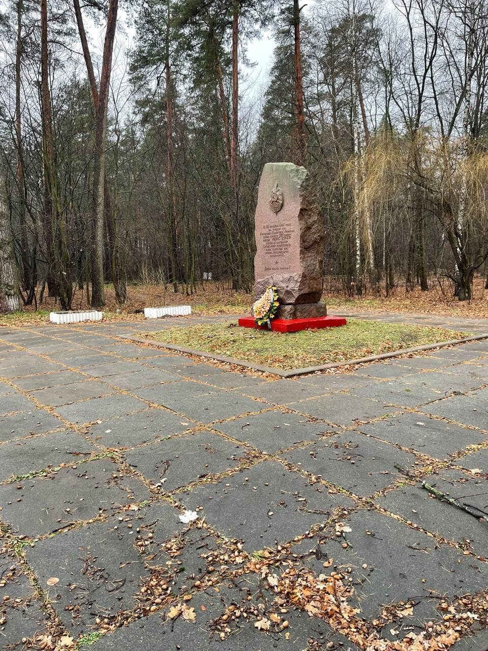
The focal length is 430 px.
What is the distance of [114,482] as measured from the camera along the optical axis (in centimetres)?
238

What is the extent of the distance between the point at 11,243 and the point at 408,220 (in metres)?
11.0

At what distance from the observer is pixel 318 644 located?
133cm

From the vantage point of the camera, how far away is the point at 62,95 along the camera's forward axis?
11.8 meters

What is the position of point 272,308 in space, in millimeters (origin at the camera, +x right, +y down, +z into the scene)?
(475, -278, 7223)

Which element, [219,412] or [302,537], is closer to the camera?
[302,537]

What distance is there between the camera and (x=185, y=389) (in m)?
4.23

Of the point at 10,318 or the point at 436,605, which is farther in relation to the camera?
the point at 10,318

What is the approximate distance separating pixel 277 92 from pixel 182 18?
451cm

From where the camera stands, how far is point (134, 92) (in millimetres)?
12930

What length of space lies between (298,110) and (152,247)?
12777mm

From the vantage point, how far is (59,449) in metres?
2.82

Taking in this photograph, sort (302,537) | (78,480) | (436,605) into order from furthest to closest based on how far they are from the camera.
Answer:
1. (78,480)
2. (302,537)
3. (436,605)

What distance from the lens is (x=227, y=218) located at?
1495 cm

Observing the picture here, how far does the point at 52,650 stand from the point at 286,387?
3085mm

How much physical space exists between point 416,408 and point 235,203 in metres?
11.6

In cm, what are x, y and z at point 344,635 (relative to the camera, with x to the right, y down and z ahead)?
(32, 98, 136)

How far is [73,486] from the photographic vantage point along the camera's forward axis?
7.65 feet

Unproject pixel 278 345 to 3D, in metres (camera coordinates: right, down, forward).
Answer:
(0.48, 0.27, 5.97)

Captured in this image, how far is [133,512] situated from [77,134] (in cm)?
1325

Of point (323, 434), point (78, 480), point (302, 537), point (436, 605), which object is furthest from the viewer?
point (323, 434)

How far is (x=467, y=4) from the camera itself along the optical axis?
11.4 m

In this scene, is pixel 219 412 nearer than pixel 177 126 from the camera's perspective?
Yes
